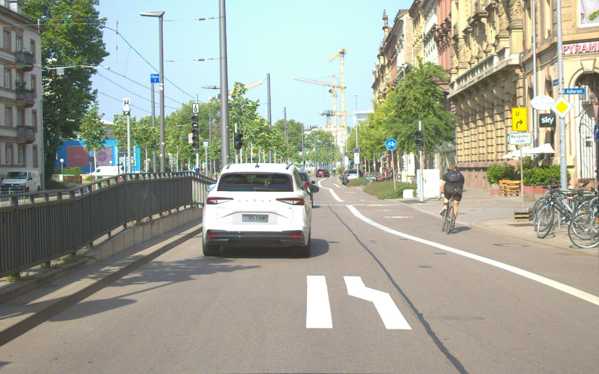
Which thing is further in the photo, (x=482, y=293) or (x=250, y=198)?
(x=250, y=198)

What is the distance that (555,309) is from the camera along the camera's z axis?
39.0 ft

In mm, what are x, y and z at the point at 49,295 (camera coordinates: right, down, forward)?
(-2683, 1209, 11548)

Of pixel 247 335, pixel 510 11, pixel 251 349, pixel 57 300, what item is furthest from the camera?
pixel 510 11

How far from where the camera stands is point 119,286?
1348cm

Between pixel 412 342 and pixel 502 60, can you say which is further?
pixel 502 60

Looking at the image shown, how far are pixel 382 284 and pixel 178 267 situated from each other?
3.43 metres

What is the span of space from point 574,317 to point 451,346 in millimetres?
2491

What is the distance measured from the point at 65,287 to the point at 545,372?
243 inches

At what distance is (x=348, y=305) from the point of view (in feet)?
39.1

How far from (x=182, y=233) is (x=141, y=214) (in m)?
3.16

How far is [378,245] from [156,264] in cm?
598

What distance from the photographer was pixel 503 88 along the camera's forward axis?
192 ft

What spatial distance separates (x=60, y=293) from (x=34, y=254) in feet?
2.22

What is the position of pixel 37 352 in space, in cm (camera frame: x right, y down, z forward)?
(-213, 138, 874)

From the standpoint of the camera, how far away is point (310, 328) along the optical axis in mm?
10254

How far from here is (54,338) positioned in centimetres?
939

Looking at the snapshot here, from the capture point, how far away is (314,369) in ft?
26.8

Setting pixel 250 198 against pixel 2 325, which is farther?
pixel 250 198

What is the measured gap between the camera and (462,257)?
61.5 ft

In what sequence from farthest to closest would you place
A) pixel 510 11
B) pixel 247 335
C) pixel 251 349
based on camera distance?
pixel 510 11 → pixel 247 335 → pixel 251 349

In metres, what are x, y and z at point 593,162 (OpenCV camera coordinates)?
(11.71, -0.81, 42.28)

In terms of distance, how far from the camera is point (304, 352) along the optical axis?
8.90 m
